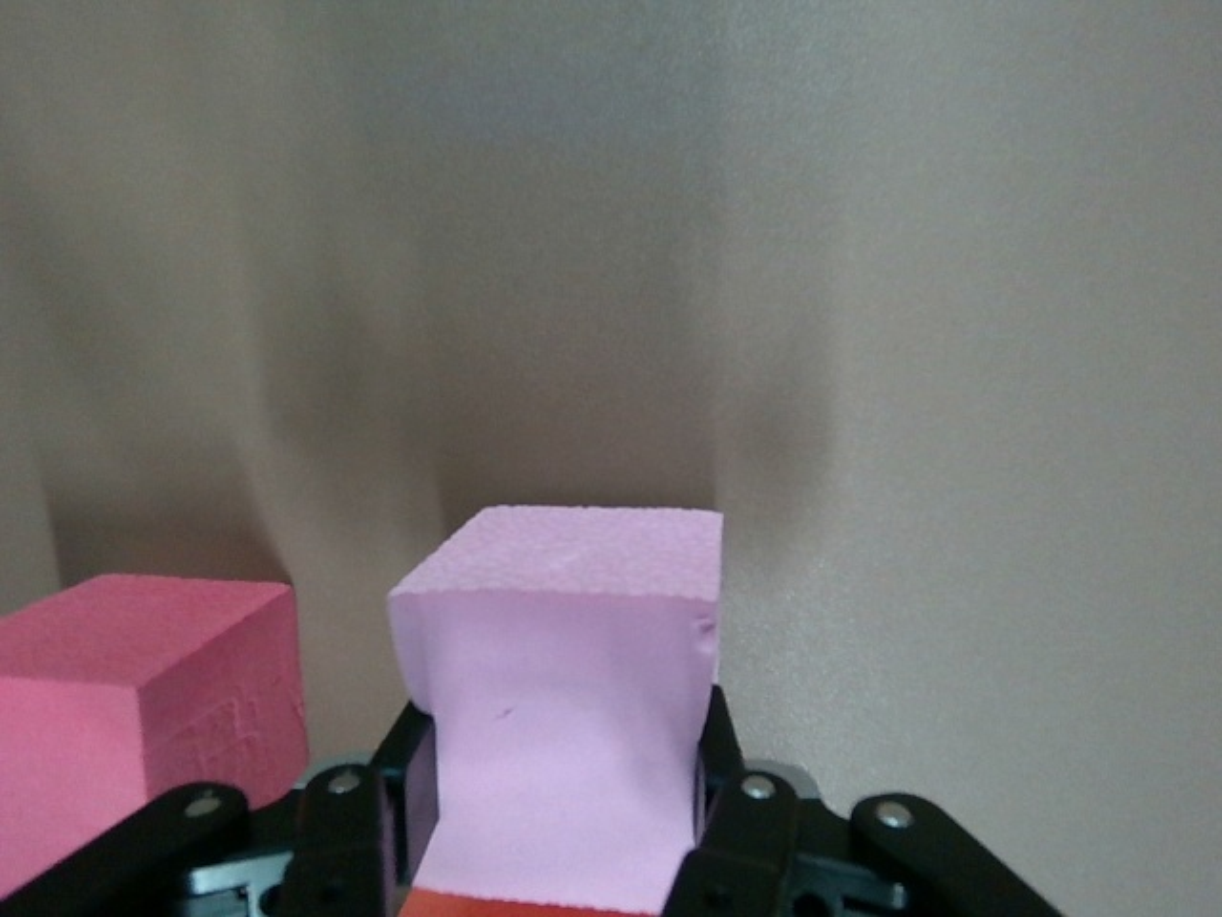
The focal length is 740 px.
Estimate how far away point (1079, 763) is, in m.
0.194
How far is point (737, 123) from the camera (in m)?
0.174
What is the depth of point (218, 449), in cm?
20.2
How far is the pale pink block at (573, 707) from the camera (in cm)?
13.1
